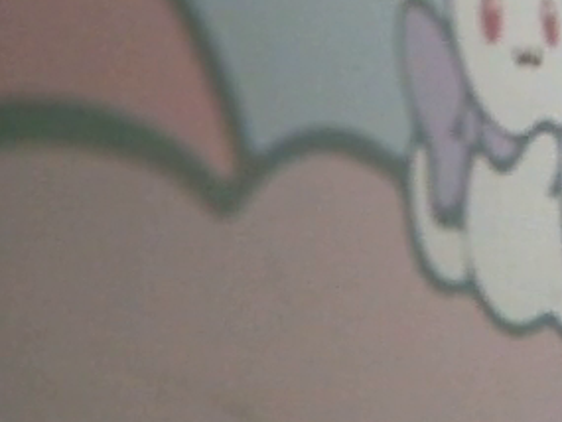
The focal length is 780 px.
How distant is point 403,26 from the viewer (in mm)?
50

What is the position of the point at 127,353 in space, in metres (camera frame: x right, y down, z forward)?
(-0.007, 0.007, 0.037)

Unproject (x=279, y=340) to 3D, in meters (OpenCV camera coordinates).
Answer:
(0.000, 0.007, 0.044)

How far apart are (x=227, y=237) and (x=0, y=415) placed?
0.01 meters

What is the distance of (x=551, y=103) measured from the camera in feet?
0.20

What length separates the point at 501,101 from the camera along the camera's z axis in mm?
58

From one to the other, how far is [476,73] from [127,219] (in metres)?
0.03

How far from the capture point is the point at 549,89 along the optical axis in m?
0.06

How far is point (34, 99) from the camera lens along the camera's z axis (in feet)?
0.11

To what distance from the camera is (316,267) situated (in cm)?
4.6

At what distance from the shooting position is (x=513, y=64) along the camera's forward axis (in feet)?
0.19

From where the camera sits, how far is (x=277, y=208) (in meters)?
0.04

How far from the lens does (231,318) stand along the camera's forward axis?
4.2cm

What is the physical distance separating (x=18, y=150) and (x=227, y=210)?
0.01 metres

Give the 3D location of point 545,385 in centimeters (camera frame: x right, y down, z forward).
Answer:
(2.0, 1.3, 6.1)
